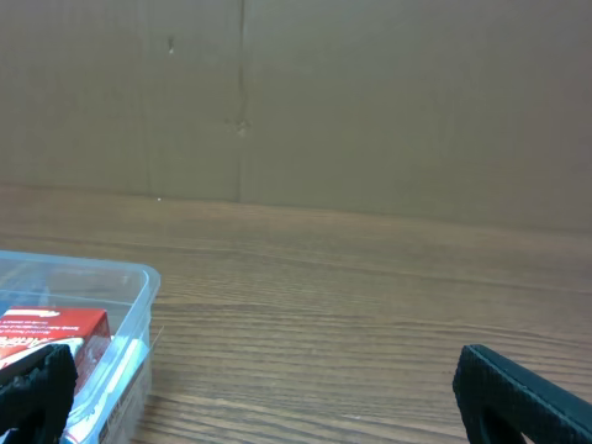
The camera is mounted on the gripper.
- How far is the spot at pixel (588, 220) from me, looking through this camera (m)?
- It's roughly 0.637 metres from the lens.
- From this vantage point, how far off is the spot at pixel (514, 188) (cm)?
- Approximately 62.0 centimetres.
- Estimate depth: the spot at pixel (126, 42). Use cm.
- I'd estimate 54.3 centimetres.
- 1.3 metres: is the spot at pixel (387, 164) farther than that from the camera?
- No.
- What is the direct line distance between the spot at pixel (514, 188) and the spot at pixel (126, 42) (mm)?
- About 603 millimetres, straight-line.
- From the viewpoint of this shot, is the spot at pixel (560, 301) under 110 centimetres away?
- Yes.
